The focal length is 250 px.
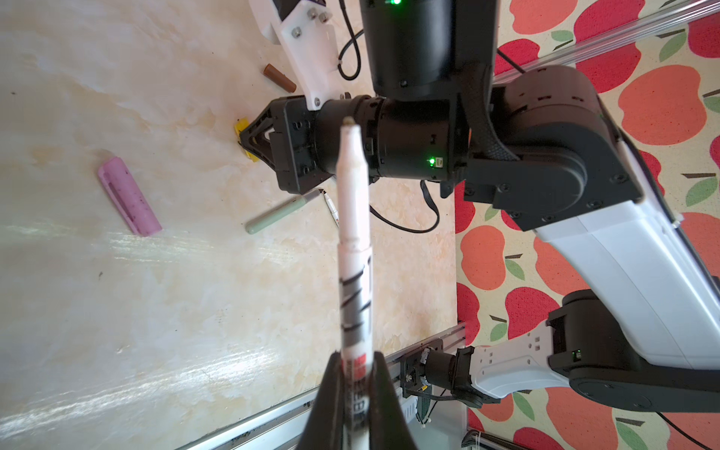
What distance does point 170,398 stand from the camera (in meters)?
0.207

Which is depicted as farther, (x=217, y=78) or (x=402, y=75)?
(x=217, y=78)

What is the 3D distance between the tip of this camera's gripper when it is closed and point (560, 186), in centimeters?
12.8

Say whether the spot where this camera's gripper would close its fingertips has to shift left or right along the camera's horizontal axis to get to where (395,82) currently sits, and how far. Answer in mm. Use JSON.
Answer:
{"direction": "right", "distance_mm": 24}

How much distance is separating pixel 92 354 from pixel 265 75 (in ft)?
0.945

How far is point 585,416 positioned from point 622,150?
792 mm

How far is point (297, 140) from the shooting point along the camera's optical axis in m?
0.188

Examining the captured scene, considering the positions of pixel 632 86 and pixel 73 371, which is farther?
pixel 632 86

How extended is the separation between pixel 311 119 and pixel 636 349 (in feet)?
1.108

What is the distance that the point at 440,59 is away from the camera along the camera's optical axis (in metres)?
0.129

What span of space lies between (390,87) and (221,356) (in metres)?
0.261

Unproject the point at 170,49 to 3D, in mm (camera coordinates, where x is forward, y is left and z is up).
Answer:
(226, 165, 143)

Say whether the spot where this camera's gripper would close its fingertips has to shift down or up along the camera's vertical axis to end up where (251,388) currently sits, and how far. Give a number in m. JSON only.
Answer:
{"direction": "down", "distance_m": 0.112}

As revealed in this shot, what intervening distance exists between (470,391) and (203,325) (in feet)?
1.503

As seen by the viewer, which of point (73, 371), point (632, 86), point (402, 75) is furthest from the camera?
point (632, 86)

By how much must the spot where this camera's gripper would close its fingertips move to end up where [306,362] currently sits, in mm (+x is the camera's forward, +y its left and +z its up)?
(222, 59, -116)

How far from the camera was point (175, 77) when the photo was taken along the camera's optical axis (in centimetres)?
22.7

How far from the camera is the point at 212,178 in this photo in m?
0.245

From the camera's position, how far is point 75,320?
170 millimetres

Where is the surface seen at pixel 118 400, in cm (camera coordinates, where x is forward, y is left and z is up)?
(18.3, 17.2, -12.3)

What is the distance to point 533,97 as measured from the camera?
14.4 cm

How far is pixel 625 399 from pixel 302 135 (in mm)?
376

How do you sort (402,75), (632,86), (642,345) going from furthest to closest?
(632,86), (642,345), (402,75)

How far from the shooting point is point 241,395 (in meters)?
0.251

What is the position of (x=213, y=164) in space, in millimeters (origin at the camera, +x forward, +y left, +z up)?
(247, 138, 51)

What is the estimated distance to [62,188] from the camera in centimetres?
17.0
